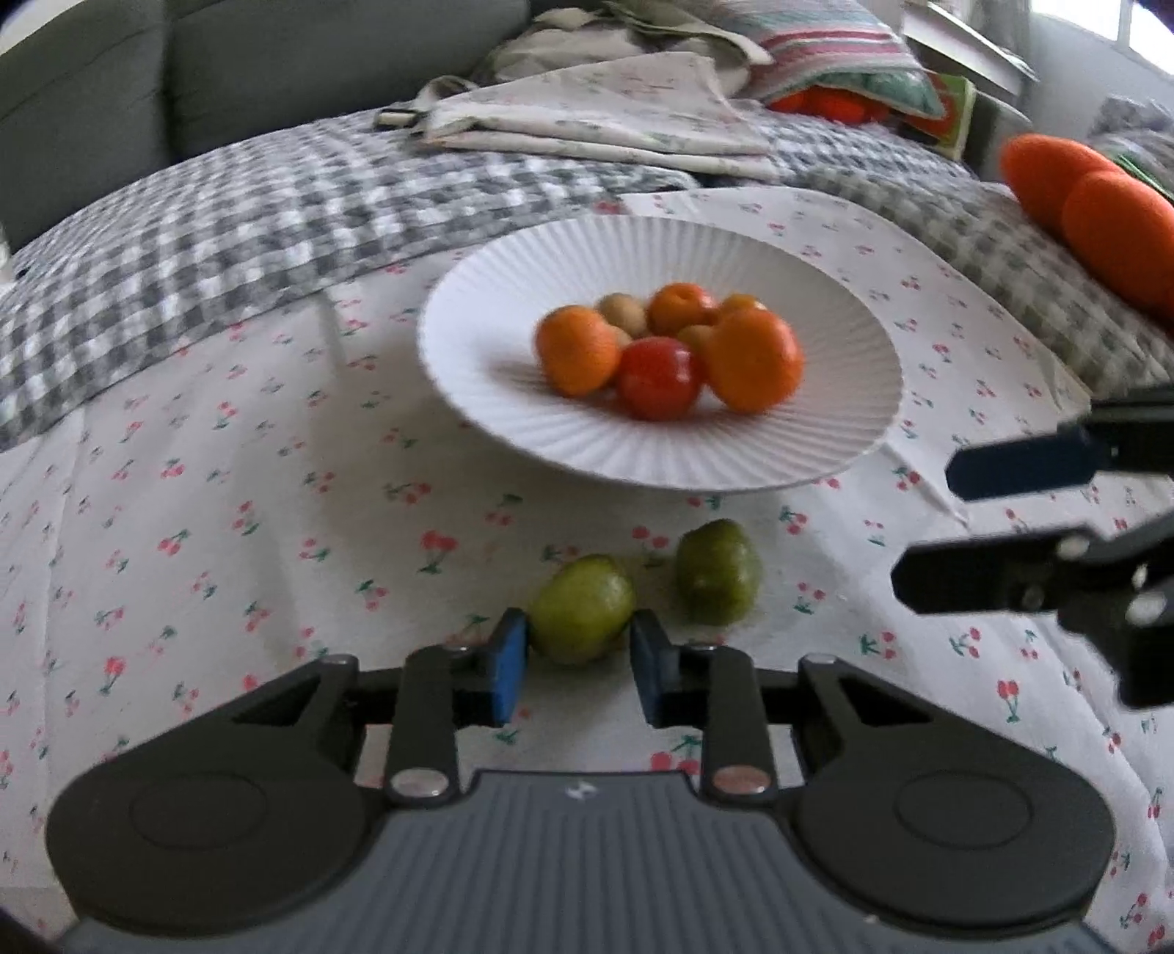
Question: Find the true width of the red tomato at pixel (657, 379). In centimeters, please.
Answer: 3.5cm.

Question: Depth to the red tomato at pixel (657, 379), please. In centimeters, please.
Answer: 21.1cm.

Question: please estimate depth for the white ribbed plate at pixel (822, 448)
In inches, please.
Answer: 7.1in.

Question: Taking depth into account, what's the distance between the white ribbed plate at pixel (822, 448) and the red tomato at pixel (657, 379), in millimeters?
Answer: 70mm.

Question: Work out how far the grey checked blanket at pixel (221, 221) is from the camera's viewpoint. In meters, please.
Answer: 0.285m.

